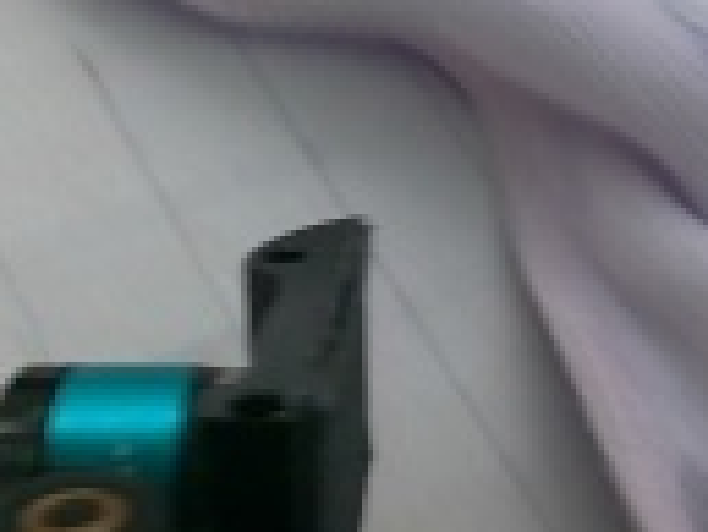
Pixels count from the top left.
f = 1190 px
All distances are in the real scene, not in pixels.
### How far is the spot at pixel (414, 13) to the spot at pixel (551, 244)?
Approximately 3.3 cm.

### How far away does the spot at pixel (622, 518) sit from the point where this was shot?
Approximately 12.1 cm.

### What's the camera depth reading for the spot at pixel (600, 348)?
Approximately 12.4 cm.

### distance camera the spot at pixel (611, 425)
Approximately 11.9 cm.

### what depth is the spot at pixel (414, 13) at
Approximately 14.4 cm.

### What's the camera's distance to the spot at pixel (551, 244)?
Approximately 13.7 cm.

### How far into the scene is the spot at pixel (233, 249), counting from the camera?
Approximately 13.9 cm.

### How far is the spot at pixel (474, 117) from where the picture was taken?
Approximately 15.6 cm.

